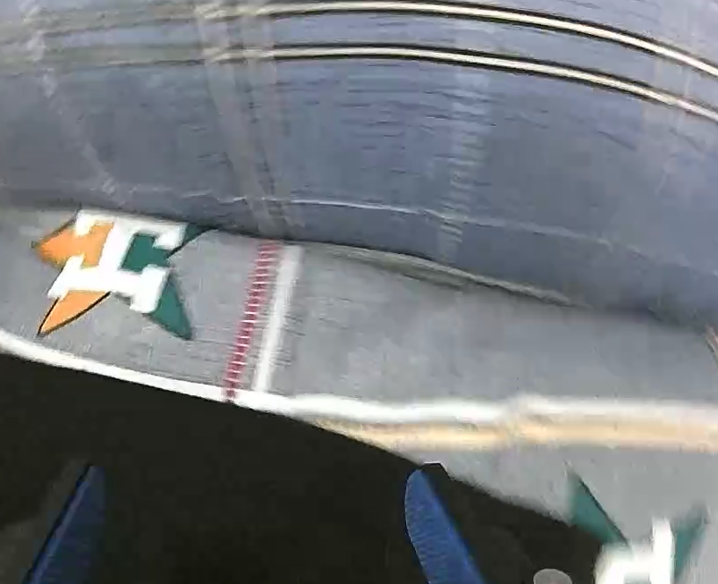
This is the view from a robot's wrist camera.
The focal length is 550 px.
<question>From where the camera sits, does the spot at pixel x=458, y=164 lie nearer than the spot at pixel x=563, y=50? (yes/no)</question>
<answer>No</answer>
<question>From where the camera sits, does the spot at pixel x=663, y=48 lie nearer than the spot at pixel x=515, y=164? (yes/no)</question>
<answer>Yes</answer>
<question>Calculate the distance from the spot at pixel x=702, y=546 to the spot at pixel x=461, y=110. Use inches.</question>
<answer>7.6 in</answer>
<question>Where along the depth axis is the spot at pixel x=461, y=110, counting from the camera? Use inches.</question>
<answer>7.1 in</answer>
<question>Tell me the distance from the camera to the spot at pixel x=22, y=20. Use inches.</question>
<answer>6.4 in</answer>
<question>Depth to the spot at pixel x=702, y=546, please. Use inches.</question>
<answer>6.9 in</answer>
